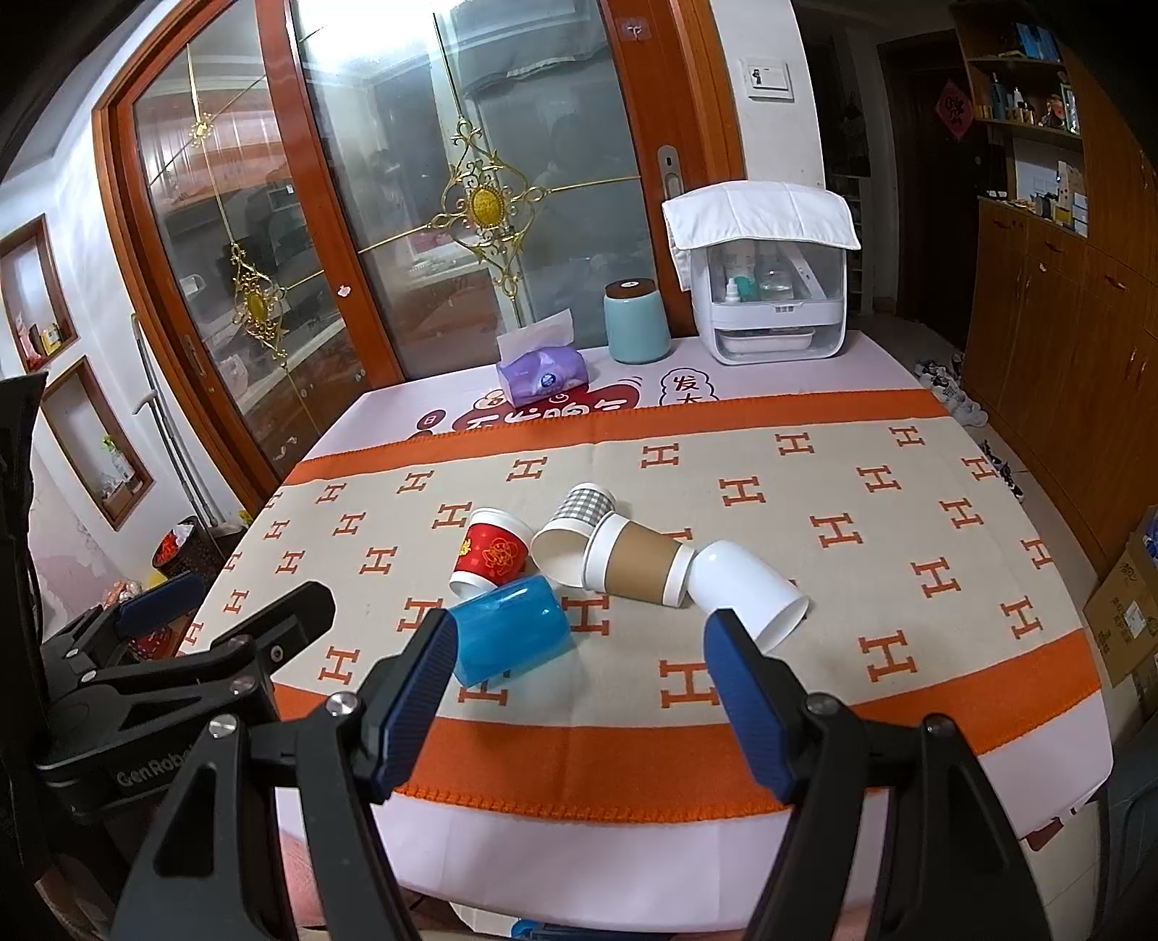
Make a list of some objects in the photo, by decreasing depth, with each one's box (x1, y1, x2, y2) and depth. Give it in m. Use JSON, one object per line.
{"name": "light blue canister", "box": [604, 279, 671, 364], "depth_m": 0.691}
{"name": "purple tissue pack", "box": [497, 345, 588, 408], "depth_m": 0.677}
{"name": "white storage box", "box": [664, 181, 859, 364], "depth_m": 0.567}
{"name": "white cloth", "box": [663, 180, 861, 291], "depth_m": 0.503}
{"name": "checkered paper cup", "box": [531, 482, 615, 588], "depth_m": 0.389}
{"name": "red paper cup", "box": [449, 508, 533, 601], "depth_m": 0.388}
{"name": "brown paper cup", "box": [583, 513, 695, 607], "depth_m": 0.350}
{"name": "blue plastic cup", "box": [450, 575, 570, 687], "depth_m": 0.331}
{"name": "white cup", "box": [688, 541, 808, 655], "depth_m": 0.322}

